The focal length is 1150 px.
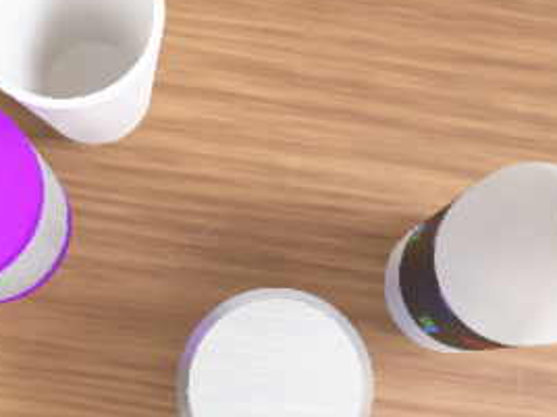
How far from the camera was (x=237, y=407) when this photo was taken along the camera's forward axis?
37.8 cm

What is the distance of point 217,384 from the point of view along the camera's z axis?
37.8 centimetres

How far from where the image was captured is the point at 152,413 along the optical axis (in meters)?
0.495

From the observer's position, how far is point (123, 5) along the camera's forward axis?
0.461m

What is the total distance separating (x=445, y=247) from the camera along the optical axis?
1.239 feet

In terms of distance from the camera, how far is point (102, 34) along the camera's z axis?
19.82 inches

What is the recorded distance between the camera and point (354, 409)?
1.246ft

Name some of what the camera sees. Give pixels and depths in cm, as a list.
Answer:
- cup (67,25): 49.0 cm
